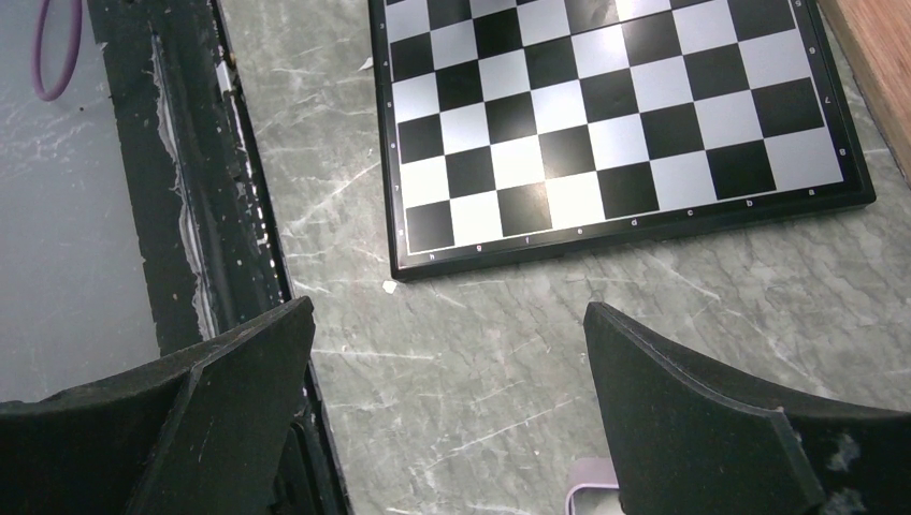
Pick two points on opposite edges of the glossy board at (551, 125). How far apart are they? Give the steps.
True size ≈ 27.7 cm
Endpoints: (384, 140), (842, 101)
Size in pixels = sqrt((842 - 384)^2 + (140 - 101)^2) = 460 px
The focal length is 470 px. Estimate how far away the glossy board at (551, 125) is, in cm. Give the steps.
Depth = focal length * true size / size in pixels = 470 * 27.7 / 460 = 28.3 cm
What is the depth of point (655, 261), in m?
0.285
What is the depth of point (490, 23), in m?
0.322
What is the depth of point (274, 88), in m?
0.381
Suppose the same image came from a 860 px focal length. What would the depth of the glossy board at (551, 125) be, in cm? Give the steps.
Depth = focal length * true size / size in pixels = 860 * 27.7 / 460 = 51.8 cm
